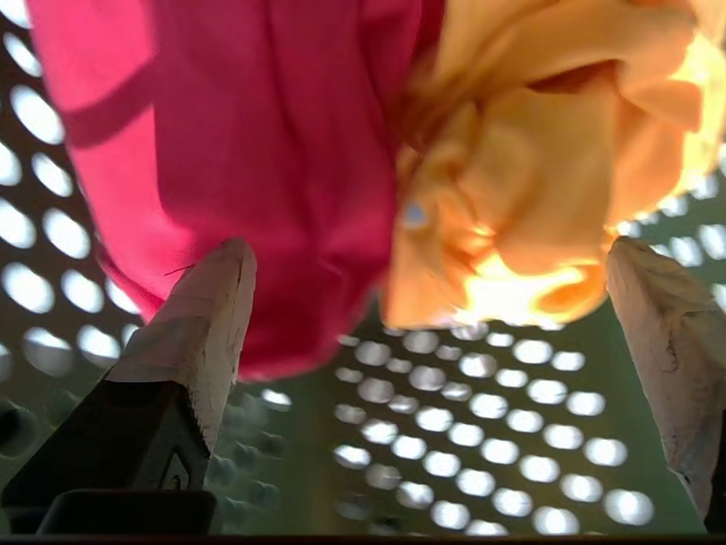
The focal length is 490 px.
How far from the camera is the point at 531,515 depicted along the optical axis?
277mm

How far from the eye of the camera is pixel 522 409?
0.313 metres

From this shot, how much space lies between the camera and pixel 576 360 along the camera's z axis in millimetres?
317

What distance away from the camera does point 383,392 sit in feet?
1.152

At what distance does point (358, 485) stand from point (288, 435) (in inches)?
2.24

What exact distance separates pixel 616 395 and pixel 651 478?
2.02 inches

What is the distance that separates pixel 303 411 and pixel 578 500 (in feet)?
0.606

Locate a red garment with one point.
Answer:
(247, 151)

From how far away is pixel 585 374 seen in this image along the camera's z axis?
1.018 ft

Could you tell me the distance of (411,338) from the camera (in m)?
0.367

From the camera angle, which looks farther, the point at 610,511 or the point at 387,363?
the point at 387,363

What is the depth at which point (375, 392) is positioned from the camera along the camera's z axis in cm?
35.3

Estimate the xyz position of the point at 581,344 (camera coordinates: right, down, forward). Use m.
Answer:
(0.148, 0.049, 0.321)

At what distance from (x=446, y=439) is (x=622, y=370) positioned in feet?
0.399

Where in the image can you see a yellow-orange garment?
(550, 167)

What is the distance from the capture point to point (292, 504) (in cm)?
30.9

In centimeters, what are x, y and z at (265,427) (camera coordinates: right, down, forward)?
(-6.4, 10.1, 32.3)
